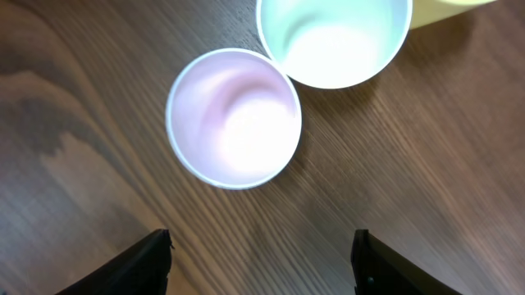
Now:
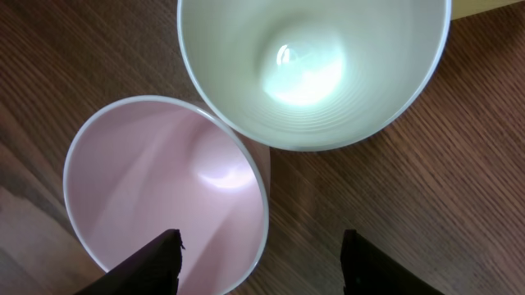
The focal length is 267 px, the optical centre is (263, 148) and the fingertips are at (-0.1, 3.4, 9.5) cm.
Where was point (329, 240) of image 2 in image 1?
[327, 186]
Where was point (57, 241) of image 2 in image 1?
[110, 180]
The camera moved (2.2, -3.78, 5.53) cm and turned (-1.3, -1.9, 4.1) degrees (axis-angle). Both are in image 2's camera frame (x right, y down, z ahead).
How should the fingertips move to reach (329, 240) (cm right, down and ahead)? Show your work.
Same point in image 1: (327, 186)
Lens distortion: small
Without the rotation = (327, 186) rotated by (1.3, 1.9, -4.1) degrees = (339, 175)
Disparity in y = 175 - 240 = -65 px
Pixels from centre = 175 - 148 = 27 px
Depth = (focal length · move down - pixels from centre · move ahead) / disparity = (267 · (-3.78) - 27 · 5.53) / (-65) = (-1009.26 - 149.31) / (-65) = -1158.57 / (-65) = 17.8 cm
Right of the camera = (x - centre x) · depth / focal length = (329 - 263) · 17.8 / 267 = 4.4 cm
Down from the camera = (y - centre y) · depth / focal length = (240 - 148) · 17.8 / 267 = 6.1 cm
From the fingertips = (right, down, depth) - fingertips = (4.4, 6.1, 17.8) - (-0.1, 3.4, 9.5) = (4.5, 2.7, 8.3) cm
Would the fingertips close on that exact spot? no
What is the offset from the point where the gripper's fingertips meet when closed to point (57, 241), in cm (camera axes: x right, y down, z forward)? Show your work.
Same point in image 1: (110, 180)
Lens distortion: small
Without the rotation = (110, 180) rotated by (1.3, 1.9, -4.1) degrees = (124, 184)
Disparity in x = 124 - 57 = 67 px
Pixels from centre = 124 - 263 = -139 px
Depth = (focal length · move right - pixels from centre · move ahead) / disparity = (267 · 2.2 - (-139) · 5.53) / 67 = (587.4 - (-768.67)) / 67 = 1356.07 / 67 = 20.2 cm
Right of the camera ≈ -15.7 cm
Down from the camera ≈ 7.2 cm
From the fingertips = (right, down, depth) - fingertips = (-15.7, 7.2, 20.2) - (-0.1, 3.4, 9.5) = (-15.6, 3.8, 10.7) cm
Would the fingertips close on that exact spot? no
